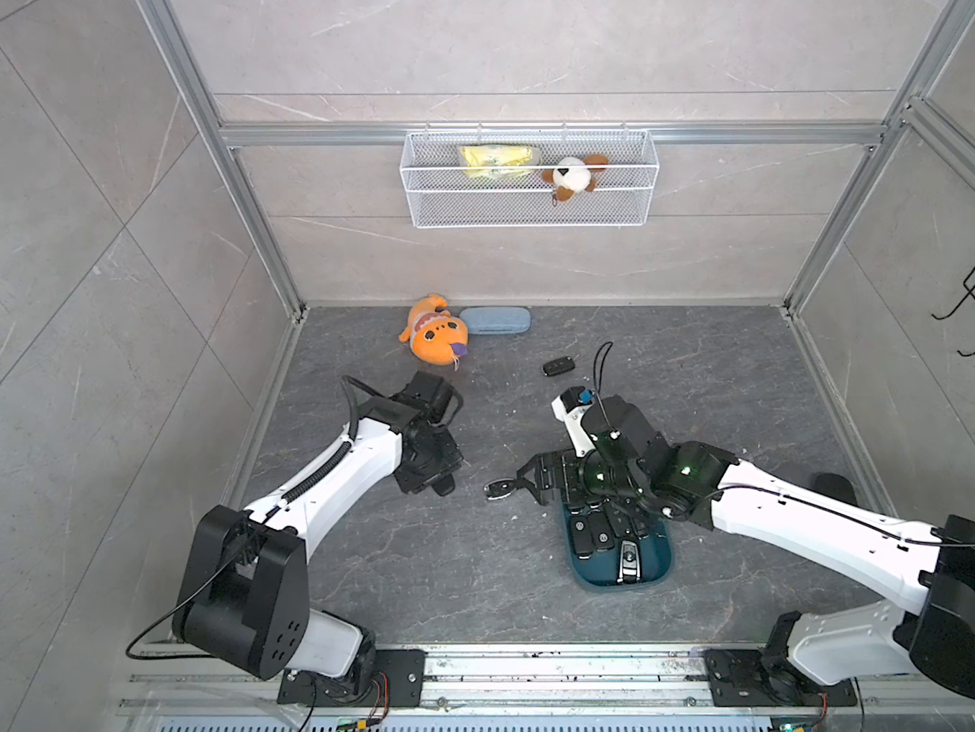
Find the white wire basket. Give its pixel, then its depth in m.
(446, 186), 0.899 m
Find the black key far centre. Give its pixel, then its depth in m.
(563, 365), 1.100 m
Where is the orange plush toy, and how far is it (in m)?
(437, 337), 1.067 m
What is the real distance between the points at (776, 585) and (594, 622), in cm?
30.2
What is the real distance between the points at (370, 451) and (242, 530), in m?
0.141
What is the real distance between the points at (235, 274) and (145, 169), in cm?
28.6
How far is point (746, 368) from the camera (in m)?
1.119
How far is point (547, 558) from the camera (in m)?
0.863
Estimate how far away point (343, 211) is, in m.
1.073
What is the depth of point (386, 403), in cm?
64.2
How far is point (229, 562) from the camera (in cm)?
47.5
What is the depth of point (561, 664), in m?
0.770
